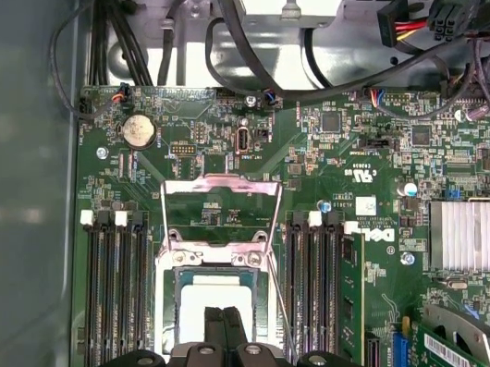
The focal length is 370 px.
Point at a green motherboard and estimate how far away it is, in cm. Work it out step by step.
Position in the image: (340, 181)
Opposite edges: (75, 230), (459, 239)
Size in pixels = √((459 − 75)² + (239 − 230)²) = 384 px
Physical size ≈ 23.6 cm
Distance from the camera = focal length × physical size / size in pixels = 370 × 23.6 / 384 = 22.7 cm
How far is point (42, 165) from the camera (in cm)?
19.2
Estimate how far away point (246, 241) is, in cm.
22.1
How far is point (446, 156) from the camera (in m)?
0.232
